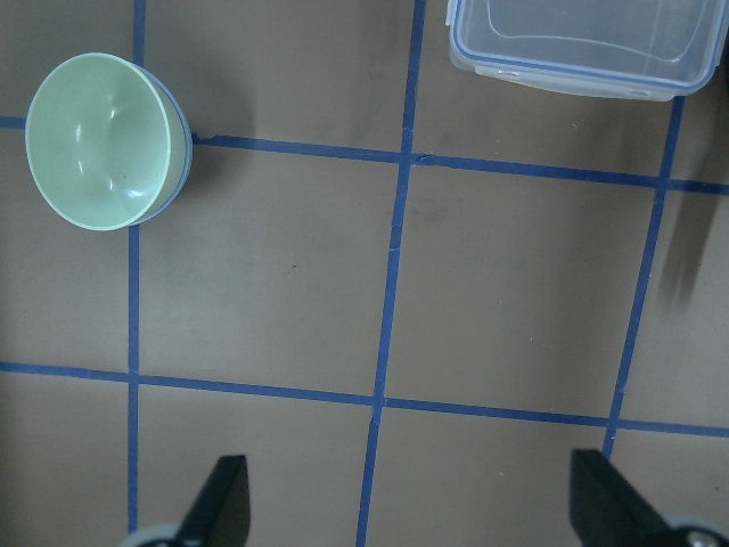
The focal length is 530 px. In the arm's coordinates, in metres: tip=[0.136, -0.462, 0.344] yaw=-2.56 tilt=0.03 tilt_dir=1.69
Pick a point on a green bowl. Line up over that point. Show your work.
Green bowl: at (107, 131)
Going straight down, the gripper lands at: (385, 284)
Error right in the picture: about -0.251 m
Error up in the picture: about 0.147 m
Picture right, in the arm's axes = (cos(yaw), sin(yaw)) = (cos(-2.56), sin(-2.56)) = (-0.836, -0.549)
Picture up, in the arm's axes = (-sin(yaw), cos(yaw)) = (0.549, -0.836)
Move = error right * picture right + error up * picture up = -0.251 * (-0.836, -0.549) + 0.147 * (0.549, -0.836) = (0.291, 0.015) m
Target = tip + move = (0.136, -0.462) + (0.291, 0.015) = (0.427, -0.447) m
Length of the move = sqrt(0.291^2 + 0.015^2) = 0.291 m
Lined up to begin with (within 0.02 m)? 0.291 >= 0.02, so no
